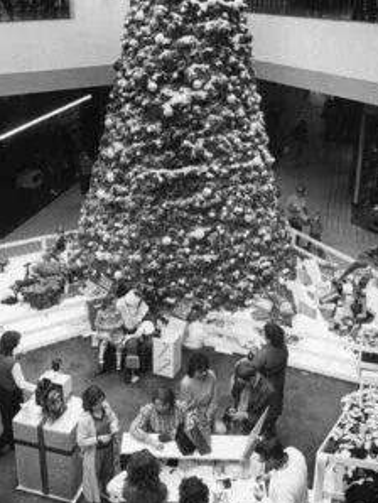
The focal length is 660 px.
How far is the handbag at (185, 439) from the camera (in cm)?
587.9
